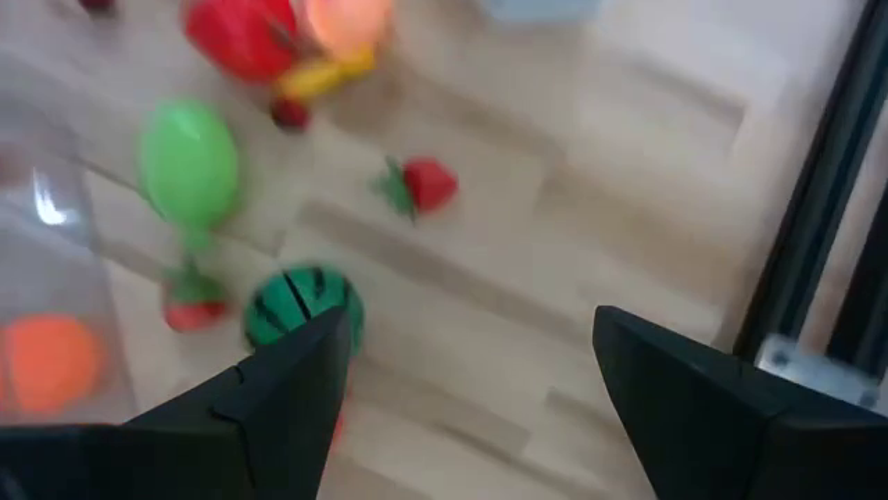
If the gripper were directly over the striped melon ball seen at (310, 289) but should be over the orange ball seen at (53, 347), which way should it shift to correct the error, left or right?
left
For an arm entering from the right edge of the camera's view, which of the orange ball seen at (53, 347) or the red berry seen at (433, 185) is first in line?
the red berry
